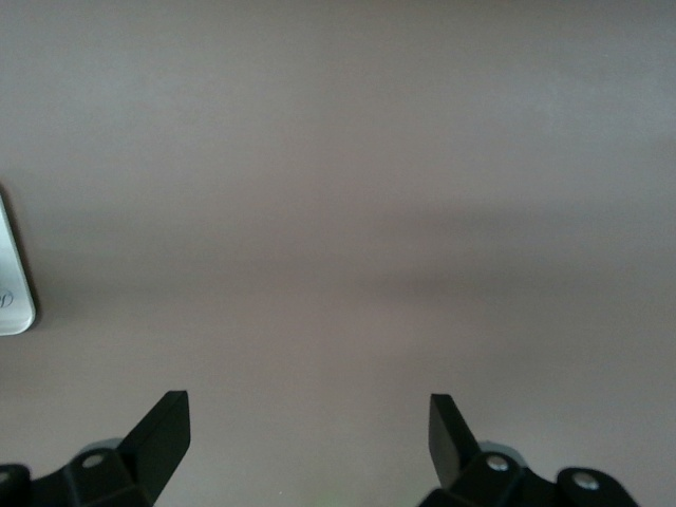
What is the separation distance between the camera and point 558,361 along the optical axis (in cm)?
61.4

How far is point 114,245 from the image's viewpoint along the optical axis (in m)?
0.543

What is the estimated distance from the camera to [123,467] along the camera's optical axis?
0.107m

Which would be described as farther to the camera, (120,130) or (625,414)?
(625,414)

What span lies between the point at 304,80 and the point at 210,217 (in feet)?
0.690

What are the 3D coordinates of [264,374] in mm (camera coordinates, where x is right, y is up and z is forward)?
(-112, -176, 602)

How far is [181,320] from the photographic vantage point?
1.886 feet

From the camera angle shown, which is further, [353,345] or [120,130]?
[353,345]

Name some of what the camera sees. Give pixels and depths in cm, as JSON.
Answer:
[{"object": "tray", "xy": [12, 286], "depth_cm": 55.2}]

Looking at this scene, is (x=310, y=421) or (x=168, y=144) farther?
(x=310, y=421)

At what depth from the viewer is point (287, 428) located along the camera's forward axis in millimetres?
628

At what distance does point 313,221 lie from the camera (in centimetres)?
54.4

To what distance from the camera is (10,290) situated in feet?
1.813

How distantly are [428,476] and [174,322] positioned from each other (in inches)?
18.54

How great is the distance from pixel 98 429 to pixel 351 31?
0.669m

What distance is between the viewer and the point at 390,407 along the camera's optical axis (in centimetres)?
62.5

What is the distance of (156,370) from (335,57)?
495mm

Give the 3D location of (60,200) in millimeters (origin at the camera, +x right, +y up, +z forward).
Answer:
(-363, 71, 525)
